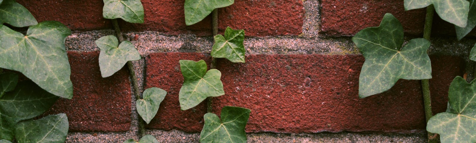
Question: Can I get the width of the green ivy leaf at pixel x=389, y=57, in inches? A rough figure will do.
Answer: 2

